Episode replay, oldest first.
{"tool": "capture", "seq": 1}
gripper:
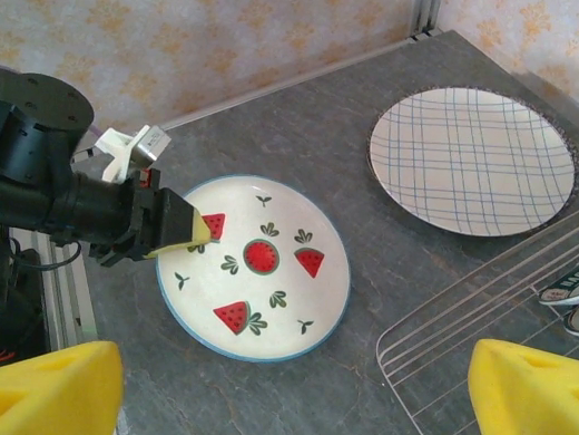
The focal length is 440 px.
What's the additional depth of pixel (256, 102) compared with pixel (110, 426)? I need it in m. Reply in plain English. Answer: The depth gap between pixel (110, 426) and the farther pixel (256, 102) is 0.607 metres.
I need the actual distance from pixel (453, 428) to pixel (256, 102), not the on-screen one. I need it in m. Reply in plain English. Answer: The estimated distance from pixel (256, 102) to pixel (453, 428) is 0.522 metres.
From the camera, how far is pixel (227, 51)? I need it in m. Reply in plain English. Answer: The z-distance from the camera to pixel (227, 51) is 0.712 metres.
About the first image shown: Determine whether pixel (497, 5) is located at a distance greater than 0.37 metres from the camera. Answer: yes
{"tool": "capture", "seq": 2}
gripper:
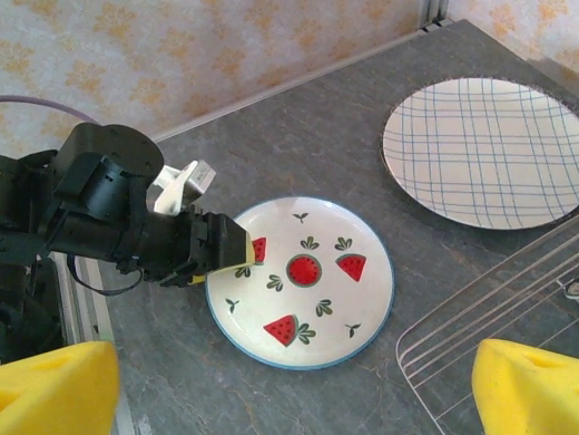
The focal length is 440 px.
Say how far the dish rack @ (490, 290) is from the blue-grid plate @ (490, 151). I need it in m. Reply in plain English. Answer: The distance of the dish rack @ (490, 290) from the blue-grid plate @ (490, 151) is about 0.184 metres.
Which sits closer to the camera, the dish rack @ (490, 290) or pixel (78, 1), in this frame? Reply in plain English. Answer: Between the dish rack @ (490, 290) and pixel (78, 1), the one closer to the camera is the dish rack @ (490, 290).
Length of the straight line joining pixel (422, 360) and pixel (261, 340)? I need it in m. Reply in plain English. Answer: The segment joining pixel (422, 360) and pixel (261, 340) has a length of 0.164 metres.
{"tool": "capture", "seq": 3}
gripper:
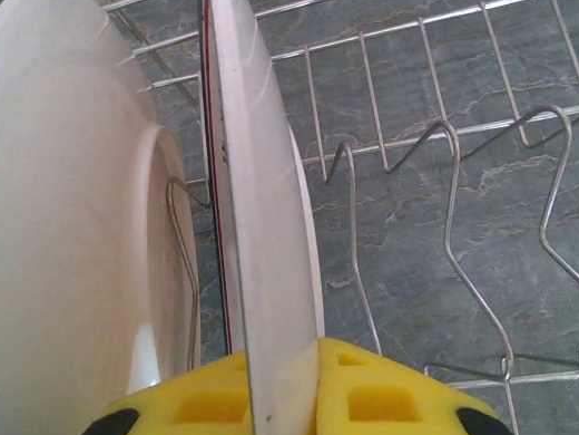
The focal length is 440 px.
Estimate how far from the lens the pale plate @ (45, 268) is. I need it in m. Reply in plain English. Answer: The camera depth at the pale plate @ (45, 268) is 0.077 metres.
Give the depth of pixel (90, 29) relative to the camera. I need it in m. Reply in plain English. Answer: Pixel (90, 29) appears at a camera distance of 0.108 metres.
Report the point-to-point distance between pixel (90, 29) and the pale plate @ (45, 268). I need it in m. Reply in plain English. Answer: The distance from pixel (90, 29) to the pale plate @ (45, 268) is 0.065 metres.
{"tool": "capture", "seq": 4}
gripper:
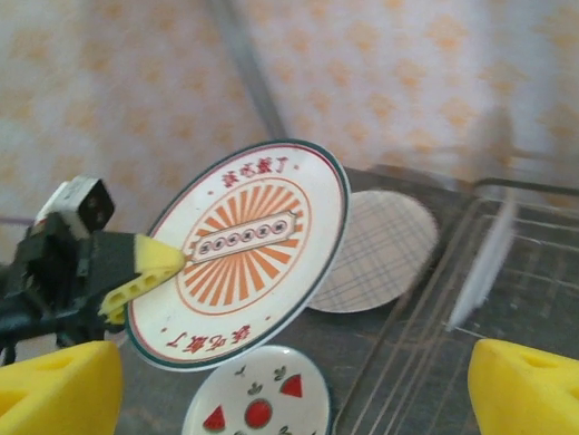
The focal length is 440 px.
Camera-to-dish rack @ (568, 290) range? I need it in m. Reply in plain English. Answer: The distance from the camera to the dish rack @ (568, 290) comes out to 0.549 metres.
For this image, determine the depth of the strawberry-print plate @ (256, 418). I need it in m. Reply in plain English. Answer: The strawberry-print plate @ (256, 418) is at a depth of 0.574 metres.
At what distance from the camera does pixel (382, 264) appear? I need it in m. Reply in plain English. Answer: Looking through the camera, pixel (382, 264) is about 0.659 metres away.
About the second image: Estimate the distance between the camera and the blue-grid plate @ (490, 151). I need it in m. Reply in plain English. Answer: The z-distance from the camera to the blue-grid plate @ (490, 151) is 0.546 metres.
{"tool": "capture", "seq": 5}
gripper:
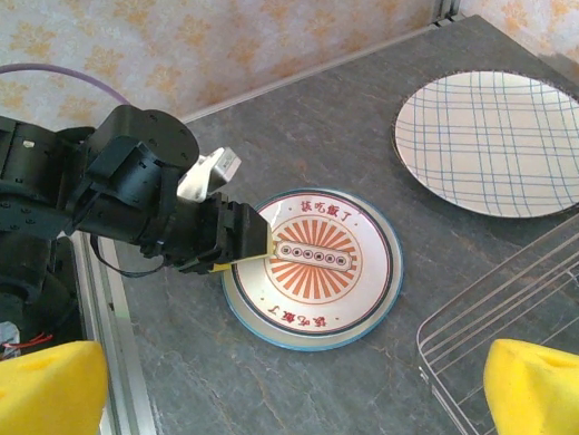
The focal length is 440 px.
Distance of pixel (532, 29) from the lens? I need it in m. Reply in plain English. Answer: The camera sees pixel (532, 29) at a depth of 0.668 metres.
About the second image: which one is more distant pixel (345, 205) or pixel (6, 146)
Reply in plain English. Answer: Between pixel (345, 205) and pixel (6, 146), the one lying at greater depth is pixel (6, 146).
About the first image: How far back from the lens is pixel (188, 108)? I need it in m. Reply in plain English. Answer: The estimated depth of pixel (188, 108) from the camera is 0.767 metres.
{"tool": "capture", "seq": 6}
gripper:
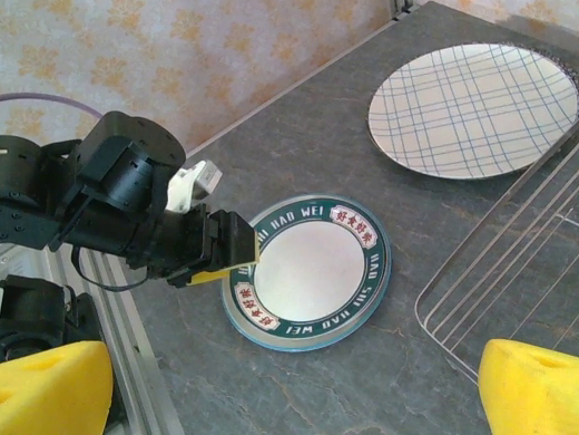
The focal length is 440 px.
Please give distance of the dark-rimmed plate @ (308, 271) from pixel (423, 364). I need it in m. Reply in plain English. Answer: In the real scene, the dark-rimmed plate @ (308, 271) and pixel (423, 364) are separated by 0.158 metres, point to point.
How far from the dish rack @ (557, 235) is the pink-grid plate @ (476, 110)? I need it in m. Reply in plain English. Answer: distance from the pink-grid plate @ (476, 110) to the dish rack @ (557, 235) is roughly 0.194 metres
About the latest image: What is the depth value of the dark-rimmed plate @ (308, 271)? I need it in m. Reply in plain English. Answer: Looking through the camera, the dark-rimmed plate @ (308, 271) is about 0.511 metres away.
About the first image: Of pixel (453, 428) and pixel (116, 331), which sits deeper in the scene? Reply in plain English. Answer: Between pixel (453, 428) and pixel (116, 331), the object deeper in the scene is pixel (116, 331).
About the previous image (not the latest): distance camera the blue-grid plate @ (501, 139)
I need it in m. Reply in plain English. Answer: The camera depth at the blue-grid plate @ (501, 139) is 0.558 metres.
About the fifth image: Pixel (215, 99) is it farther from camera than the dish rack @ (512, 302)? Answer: yes
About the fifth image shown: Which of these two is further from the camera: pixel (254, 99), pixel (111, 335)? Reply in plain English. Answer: Between pixel (111, 335) and pixel (254, 99), the one that lies farther from the camera is pixel (254, 99).
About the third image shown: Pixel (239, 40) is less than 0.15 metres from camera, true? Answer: yes
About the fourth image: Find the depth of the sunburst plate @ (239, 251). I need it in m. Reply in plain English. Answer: The camera depth at the sunburst plate @ (239, 251) is 0.303 metres.
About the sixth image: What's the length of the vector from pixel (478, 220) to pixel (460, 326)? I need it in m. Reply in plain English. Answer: As the crow flies, pixel (478, 220) to pixel (460, 326) is 0.130 metres.
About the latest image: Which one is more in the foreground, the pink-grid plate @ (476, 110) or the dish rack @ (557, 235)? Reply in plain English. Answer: Looking at the pink-grid plate @ (476, 110) and the dish rack @ (557, 235), the camera sits closer to the dish rack.
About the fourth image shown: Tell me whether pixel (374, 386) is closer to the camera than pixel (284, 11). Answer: yes
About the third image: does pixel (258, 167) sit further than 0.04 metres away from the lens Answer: yes
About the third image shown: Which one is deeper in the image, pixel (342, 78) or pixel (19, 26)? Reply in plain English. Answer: Checking pixel (19, 26) against pixel (342, 78), the farther from the camera turns out to be pixel (342, 78).
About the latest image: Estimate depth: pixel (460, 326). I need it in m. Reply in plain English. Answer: The estimated depth of pixel (460, 326) from the camera is 0.436 metres.
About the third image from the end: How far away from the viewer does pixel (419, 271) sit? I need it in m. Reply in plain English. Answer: The camera depth at pixel (419, 271) is 0.618 metres.
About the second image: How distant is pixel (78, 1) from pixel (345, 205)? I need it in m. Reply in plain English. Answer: The Euclidean distance from pixel (345, 205) to pixel (78, 1) measures 0.438 metres.
